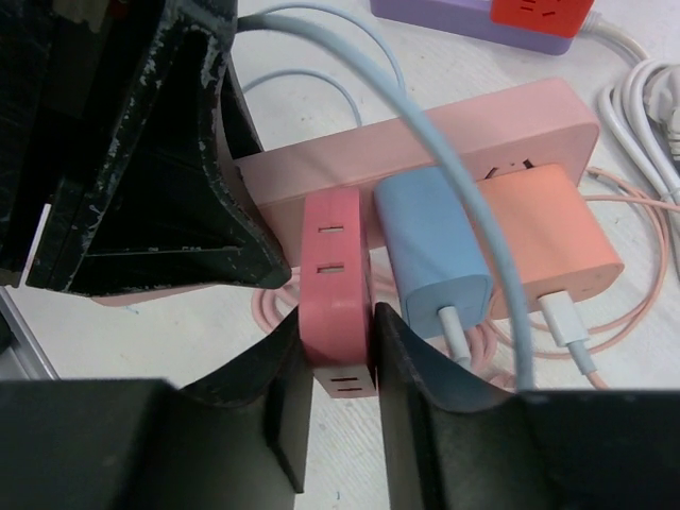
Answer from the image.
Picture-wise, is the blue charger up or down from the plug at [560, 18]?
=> down
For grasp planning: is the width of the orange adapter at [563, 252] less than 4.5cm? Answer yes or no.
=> yes
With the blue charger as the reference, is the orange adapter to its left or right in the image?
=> right
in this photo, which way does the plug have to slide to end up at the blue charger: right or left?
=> left
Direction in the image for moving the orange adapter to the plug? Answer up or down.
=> up
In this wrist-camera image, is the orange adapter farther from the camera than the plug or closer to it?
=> closer
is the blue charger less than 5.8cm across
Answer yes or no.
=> yes
